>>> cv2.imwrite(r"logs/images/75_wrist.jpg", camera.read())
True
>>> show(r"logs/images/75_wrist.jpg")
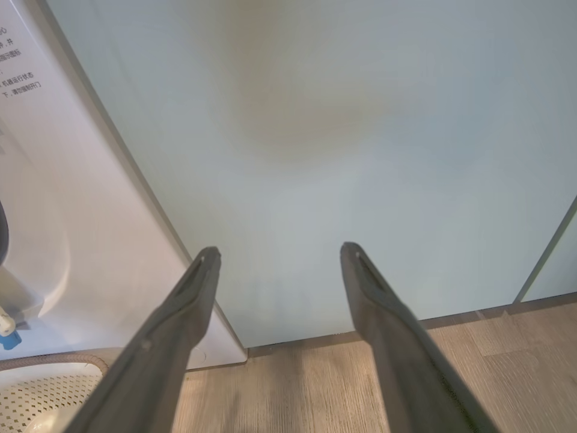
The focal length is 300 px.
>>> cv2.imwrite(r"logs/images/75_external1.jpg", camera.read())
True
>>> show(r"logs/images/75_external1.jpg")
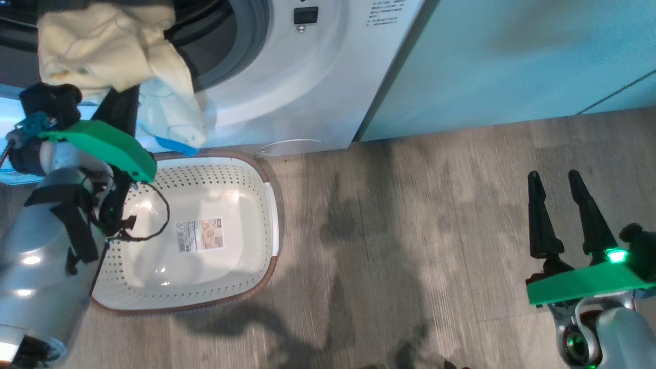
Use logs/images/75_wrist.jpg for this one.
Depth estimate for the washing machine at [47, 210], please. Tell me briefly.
Estimated at 26.6 centimeters.

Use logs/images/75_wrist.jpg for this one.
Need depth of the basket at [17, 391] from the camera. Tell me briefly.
About 44.6 centimeters from the camera.

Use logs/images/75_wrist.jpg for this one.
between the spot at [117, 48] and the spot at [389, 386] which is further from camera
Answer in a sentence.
The spot at [117, 48] is more distant.

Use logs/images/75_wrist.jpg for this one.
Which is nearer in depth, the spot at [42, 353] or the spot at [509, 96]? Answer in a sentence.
The closer one is the spot at [509, 96].

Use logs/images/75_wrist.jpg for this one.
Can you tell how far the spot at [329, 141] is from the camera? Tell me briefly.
23.0 centimeters or so.

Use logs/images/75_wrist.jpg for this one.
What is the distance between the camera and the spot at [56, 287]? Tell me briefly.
32.8 centimeters, roughly.

